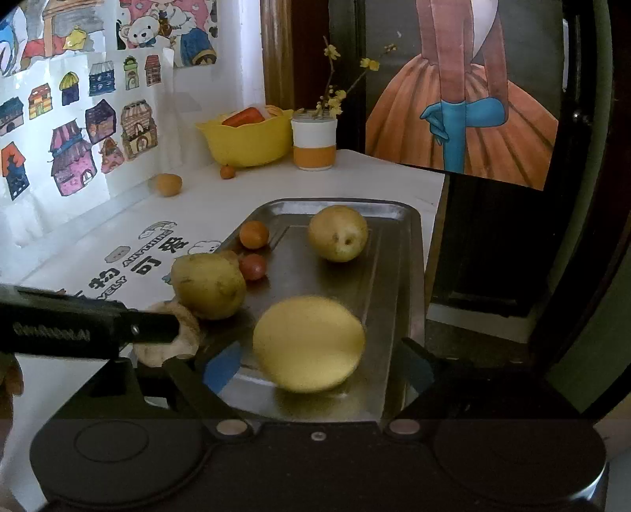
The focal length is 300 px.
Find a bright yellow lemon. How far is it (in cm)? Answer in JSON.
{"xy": [308, 344], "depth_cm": 13.1}
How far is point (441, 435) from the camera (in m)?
0.050
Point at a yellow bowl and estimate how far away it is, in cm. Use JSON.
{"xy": [246, 142], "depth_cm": 47.8}
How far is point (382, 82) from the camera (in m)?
0.678
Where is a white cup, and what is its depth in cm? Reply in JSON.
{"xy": [314, 145], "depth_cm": 48.1}
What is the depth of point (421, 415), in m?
0.062
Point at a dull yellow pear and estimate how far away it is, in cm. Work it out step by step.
Pixel: (338, 233)
Edges: (314, 249), (363, 217)
Span in pixels = √((363 − 314)² + (249 − 217)²) = 59 px
Actual span ≈ 5.1 cm
Depth = focal length × actual span ÷ span in pixels = 300 × 5.1 ÷ 59 = 25.9 cm
